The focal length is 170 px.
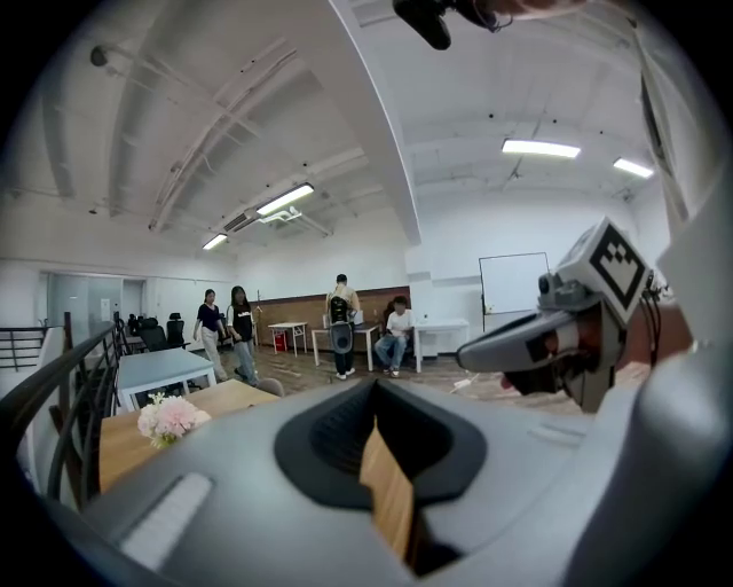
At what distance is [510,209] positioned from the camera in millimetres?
2684

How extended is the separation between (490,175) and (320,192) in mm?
3277

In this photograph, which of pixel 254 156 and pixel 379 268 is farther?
pixel 379 268

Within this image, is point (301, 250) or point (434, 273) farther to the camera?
point (301, 250)

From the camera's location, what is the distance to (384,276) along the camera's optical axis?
3541mm

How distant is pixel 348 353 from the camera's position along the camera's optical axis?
105.96 inches

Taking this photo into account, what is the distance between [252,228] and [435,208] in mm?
4394

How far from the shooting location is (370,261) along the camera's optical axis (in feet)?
11.88

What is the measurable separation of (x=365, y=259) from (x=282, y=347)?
10.491 ft

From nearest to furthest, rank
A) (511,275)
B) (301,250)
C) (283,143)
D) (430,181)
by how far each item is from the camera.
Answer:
(283,143)
(511,275)
(430,181)
(301,250)

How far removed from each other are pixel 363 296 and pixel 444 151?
3.07m

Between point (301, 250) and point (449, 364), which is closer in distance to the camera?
point (449, 364)

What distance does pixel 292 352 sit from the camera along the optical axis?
158.53 inches

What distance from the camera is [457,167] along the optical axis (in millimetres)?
2456

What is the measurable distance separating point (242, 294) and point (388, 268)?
2.69m

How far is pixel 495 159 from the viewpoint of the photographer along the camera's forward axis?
6.933 ft

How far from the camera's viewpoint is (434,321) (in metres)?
2.95

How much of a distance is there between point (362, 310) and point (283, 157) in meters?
3.18

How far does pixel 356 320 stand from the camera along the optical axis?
339.0 cm

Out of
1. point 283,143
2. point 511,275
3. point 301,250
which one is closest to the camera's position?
point 283,143

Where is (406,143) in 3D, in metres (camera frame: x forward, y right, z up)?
(2.015, 0.505, 2.188)

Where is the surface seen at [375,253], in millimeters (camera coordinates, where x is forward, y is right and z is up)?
(3592, 82, 853)

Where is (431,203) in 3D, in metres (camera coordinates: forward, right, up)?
(3.156, 1.214, 1.839)
